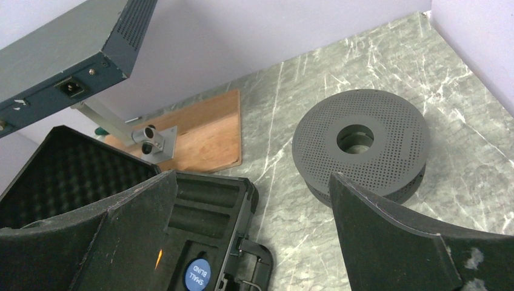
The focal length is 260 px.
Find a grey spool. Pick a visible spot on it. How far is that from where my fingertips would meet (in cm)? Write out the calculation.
Where the fingertips would meet: pixel (251, 177), depth ≈ 14.9 cm
Grey spool: pixel (361, 137), depth ≈ 43.0 cm
Ahead = object depth - fingertip depth = 43.0 - 14.9 = 28.1 cm
Right of the fingertips ≈ 16.9 cm
Down from the fingertips ≈ -2.9 cm
Straight-line distance = sqrt(ahead^2 + right^2 + down^2) = sqrt(28.1^2 + 16.9^2 + (-2.9)^2) = 32.9 cm
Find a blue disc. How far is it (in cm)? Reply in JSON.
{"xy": [197, 276], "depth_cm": 40.9}
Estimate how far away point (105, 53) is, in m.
0.299
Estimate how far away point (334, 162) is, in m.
0.393
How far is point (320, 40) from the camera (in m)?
0.634
